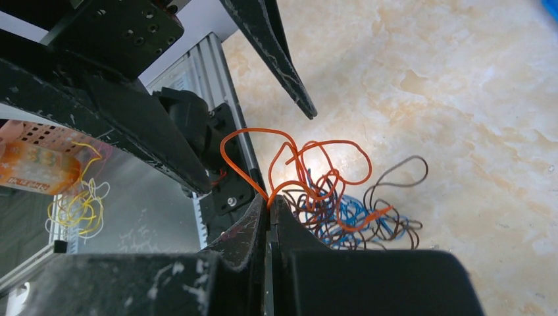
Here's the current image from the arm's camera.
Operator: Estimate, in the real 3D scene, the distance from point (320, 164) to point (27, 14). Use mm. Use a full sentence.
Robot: A straight line from point (320, 164) to point (27, 14) would be 326 mm long.
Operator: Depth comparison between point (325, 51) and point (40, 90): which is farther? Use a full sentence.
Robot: When point (325, 51) and point (40, 90) are compared by camera distance, the farther is point (325, 51).
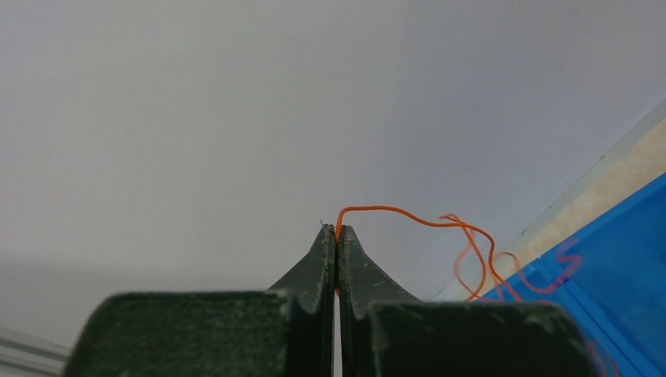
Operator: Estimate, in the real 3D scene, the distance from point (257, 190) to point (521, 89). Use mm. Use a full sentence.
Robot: A straight line from point (257, 190) to point (521, 89) would be 377 mm long.
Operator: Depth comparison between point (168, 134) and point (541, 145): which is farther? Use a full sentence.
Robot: When point (168, 134) and point (541, 145) are compared by camera distance, the farther is point (541, 145).
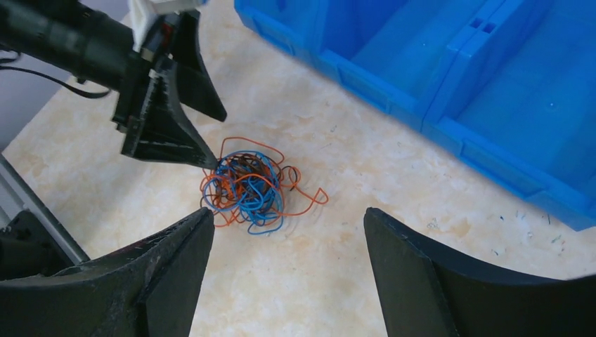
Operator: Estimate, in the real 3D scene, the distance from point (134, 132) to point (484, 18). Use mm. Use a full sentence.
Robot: A straight line from point (134, 132) to point (484, 18) would be 300 mm long.
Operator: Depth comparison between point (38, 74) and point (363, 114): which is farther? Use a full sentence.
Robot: When point (38, 74) and point (363, 114) are compared by camera distance, the farther is point (38, 74).
